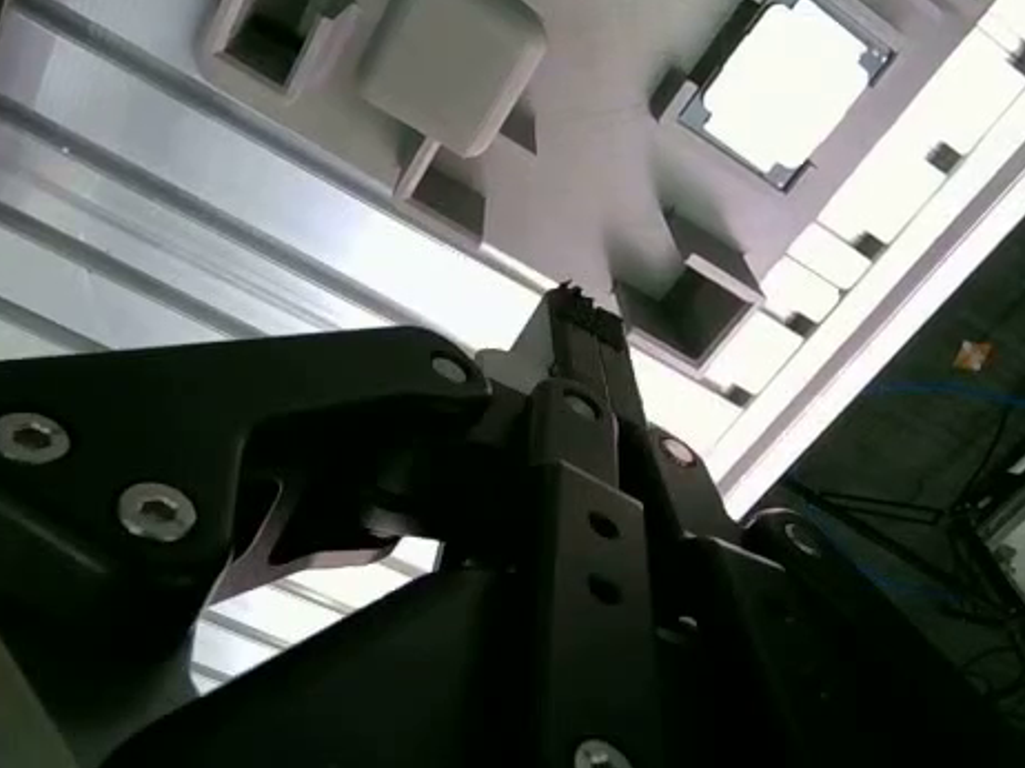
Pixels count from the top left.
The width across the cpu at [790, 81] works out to four centimetres.
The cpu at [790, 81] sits twenty-eight centimetres from the camera.
